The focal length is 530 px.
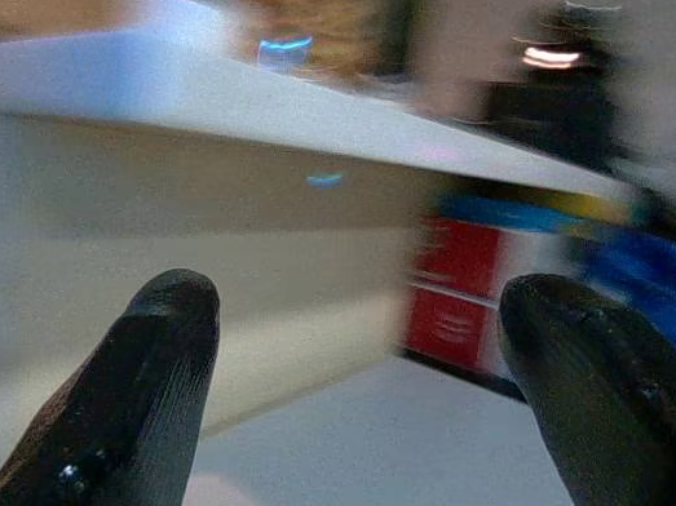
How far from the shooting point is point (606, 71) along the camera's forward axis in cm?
86.2

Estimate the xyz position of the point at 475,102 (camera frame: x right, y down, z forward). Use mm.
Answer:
(223, -245, 860)

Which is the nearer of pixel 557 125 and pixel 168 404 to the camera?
pixel 168 404

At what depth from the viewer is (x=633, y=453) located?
0.214 feet

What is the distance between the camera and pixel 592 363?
0.072 m

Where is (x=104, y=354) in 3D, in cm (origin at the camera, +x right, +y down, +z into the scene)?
(-3.1, 1.4, 6.9)

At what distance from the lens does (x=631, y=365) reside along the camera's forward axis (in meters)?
0.067

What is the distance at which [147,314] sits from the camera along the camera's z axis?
0.078 meters

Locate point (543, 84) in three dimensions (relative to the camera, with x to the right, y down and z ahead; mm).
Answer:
(330, -271, 850)

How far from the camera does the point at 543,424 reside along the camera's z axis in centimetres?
8.8

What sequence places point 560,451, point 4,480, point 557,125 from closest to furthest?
1. point 4,480
2. point 560,451
3. point 557,125

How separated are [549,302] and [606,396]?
20mm

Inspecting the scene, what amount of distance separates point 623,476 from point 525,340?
0.093ft

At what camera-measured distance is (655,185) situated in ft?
2.917

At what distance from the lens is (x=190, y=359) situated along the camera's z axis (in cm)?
7.6

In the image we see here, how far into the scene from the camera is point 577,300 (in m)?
0.083

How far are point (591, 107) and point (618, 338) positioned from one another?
88.9cm

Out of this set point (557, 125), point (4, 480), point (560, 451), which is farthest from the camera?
point (557, 125)

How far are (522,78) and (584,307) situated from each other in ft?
2.900

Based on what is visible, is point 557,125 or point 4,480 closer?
point 4,480

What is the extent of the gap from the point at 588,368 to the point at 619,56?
97.2 cm
